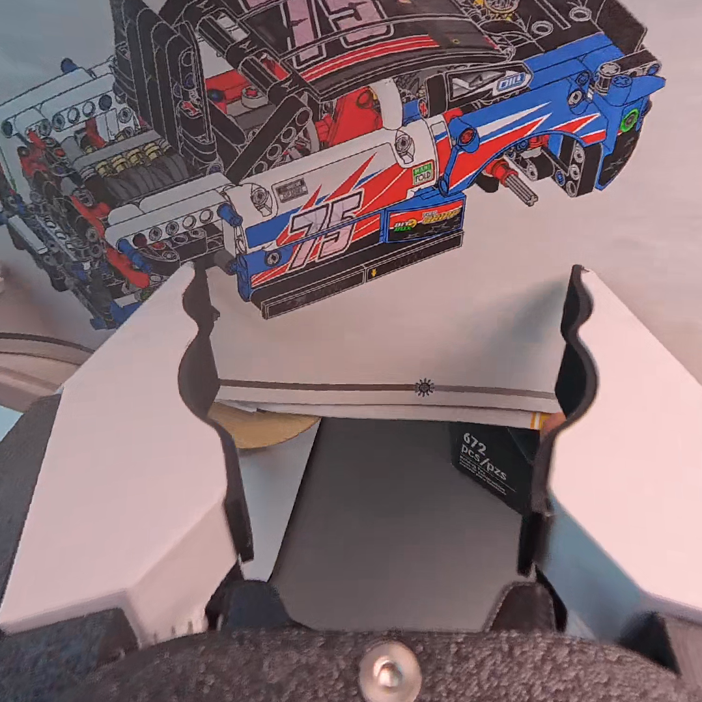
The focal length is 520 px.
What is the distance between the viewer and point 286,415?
0.590ft

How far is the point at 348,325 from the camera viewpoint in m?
0.15

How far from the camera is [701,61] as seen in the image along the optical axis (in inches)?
4.19

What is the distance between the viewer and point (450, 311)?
0.482ft

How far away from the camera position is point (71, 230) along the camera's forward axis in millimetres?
159

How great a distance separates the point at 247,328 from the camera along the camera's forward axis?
157 millimetres

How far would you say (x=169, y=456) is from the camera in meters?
0.08

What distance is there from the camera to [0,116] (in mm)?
150

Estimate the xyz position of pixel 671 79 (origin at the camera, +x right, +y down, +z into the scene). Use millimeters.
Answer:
(73, -62, 109)

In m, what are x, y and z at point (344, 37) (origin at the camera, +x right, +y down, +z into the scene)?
(-0.001, -0.075, 0.119)

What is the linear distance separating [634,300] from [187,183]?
0.411 feet

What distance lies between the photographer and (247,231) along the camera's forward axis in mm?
145

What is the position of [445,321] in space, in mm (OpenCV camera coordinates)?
(27, -9, 148)

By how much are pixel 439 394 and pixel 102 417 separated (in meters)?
0.10
